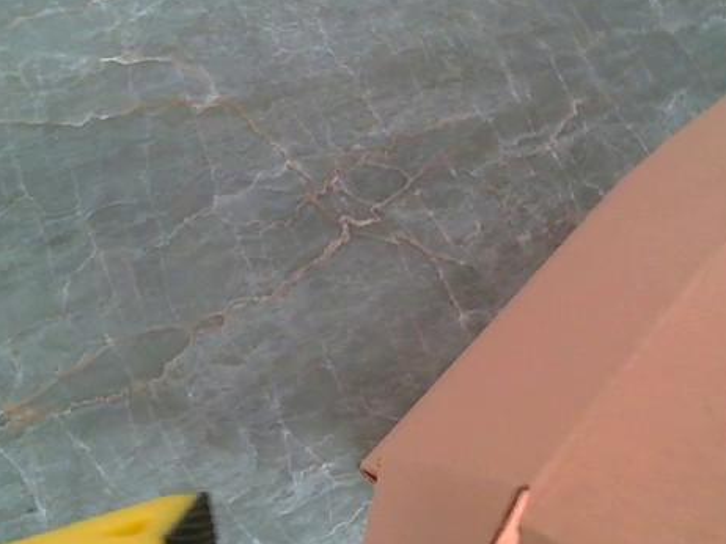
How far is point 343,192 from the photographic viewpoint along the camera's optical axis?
22.5cm

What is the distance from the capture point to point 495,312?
22.4 centimetres

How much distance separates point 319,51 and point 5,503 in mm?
187

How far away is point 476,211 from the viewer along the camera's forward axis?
232 millimetres

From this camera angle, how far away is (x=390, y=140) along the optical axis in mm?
232

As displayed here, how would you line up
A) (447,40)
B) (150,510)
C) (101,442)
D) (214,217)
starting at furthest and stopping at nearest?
(447,40) > (214,217) > (101,442) > (150,510)

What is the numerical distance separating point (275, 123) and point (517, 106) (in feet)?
0.310

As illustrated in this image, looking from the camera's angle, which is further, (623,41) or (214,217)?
(623,41)

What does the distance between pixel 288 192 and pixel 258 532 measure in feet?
0.378

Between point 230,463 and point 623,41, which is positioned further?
point 623,41

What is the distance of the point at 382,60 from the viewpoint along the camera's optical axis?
0.239m

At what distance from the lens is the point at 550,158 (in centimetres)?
24.1

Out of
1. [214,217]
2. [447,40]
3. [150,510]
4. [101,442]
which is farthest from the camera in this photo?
[447,40]

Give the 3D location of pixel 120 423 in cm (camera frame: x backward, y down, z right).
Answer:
(-19.6, 4.9, -7.8)

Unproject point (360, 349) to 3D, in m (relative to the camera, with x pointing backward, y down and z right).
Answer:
(-0.214, 0.027, -0.001)

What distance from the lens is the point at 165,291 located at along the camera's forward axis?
20.8cm

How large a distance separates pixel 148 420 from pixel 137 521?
0.413 feet

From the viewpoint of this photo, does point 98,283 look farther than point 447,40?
No

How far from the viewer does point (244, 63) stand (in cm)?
23.0

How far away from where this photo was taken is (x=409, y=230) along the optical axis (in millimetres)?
226

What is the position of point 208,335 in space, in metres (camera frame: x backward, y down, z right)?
(-0.207, 0.021, -0.052)

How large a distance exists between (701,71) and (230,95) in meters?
0.195
